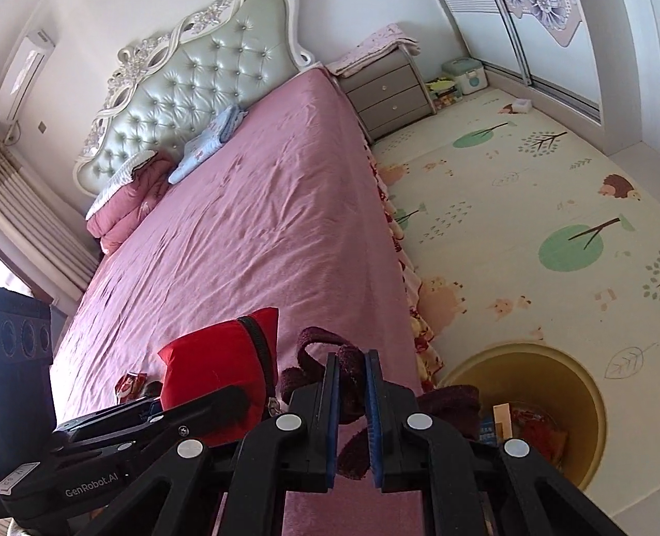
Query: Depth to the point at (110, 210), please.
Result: roughly 1582 millimetres
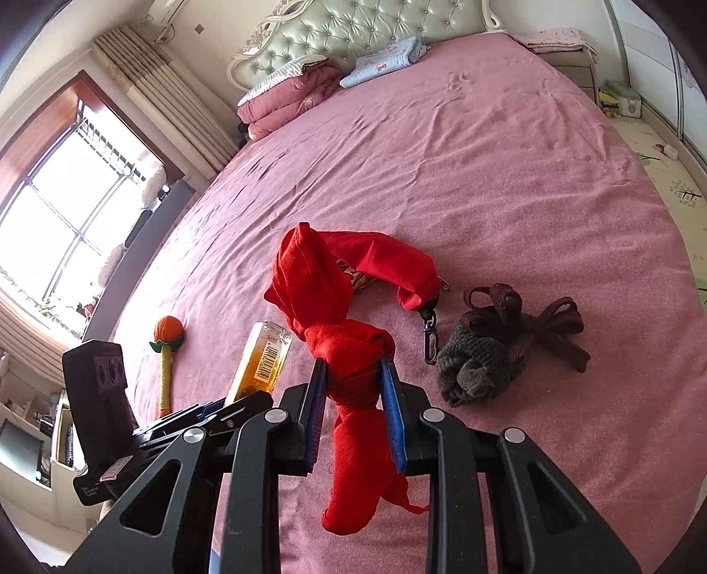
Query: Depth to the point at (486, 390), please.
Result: roughly 154 millimetres
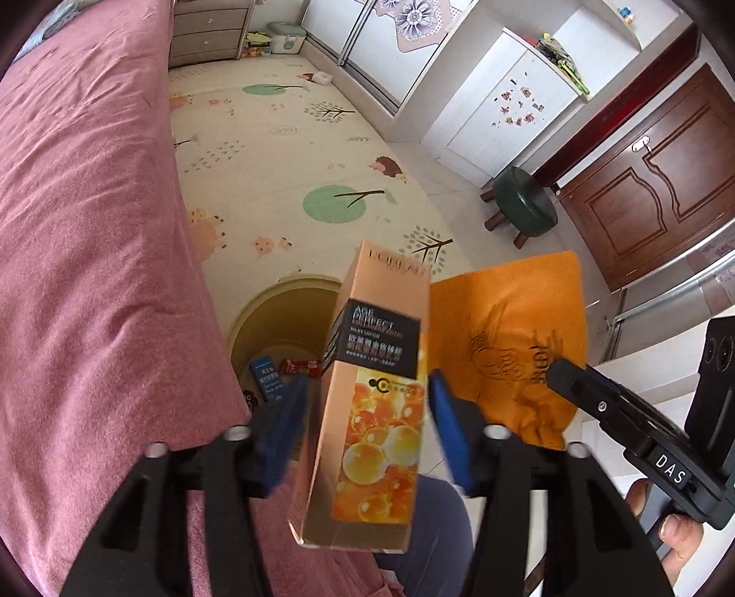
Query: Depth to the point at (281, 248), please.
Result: roughly 731 millimetres
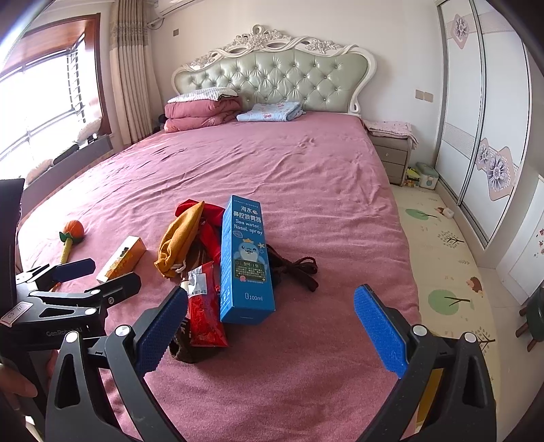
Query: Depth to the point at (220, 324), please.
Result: roughly 209 millimetres
